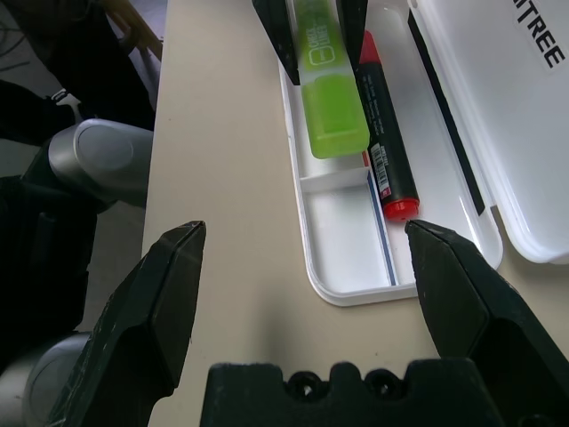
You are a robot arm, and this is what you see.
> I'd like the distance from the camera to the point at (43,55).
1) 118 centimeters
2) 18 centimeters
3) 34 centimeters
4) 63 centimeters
4)
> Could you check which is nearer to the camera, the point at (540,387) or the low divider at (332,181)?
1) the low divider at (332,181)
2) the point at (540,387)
2)
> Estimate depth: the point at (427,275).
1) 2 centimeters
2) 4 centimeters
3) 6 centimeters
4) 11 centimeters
4)
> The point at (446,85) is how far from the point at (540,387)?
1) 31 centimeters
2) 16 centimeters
2)
